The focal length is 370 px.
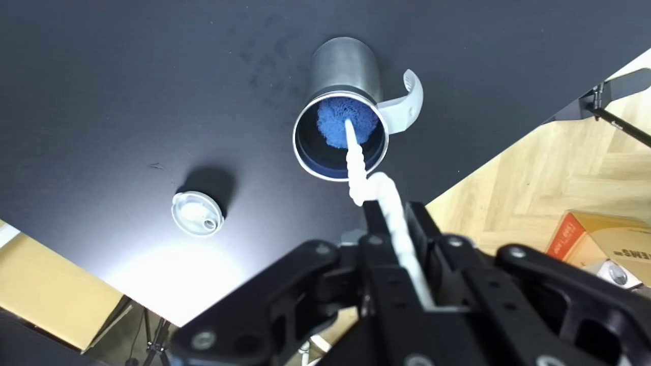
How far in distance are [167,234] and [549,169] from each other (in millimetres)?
1356

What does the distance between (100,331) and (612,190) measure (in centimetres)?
202.9

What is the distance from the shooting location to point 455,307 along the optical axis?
0.105 m

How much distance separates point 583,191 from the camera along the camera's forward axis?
1455 millimetres

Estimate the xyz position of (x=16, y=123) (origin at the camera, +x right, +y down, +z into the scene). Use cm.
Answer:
(-49.2, -9.7, 59.1)

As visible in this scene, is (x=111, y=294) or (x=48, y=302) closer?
(x=48, y=302)

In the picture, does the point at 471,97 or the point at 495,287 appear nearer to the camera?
the point at 495,287

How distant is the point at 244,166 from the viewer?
61.1 cm

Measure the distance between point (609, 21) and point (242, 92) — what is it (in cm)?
49.4

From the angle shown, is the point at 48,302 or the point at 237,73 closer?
the point at 237,73

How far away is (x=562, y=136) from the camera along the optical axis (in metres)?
1.346

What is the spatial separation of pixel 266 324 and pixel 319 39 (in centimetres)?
47.3

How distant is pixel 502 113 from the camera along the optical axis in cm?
54.3

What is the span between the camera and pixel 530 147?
137.2 cm

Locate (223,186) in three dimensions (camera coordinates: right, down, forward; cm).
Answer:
(-17.7, 0.3, 63.3)

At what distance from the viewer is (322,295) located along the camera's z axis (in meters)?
0.120

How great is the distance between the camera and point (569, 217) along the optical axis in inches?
58.50
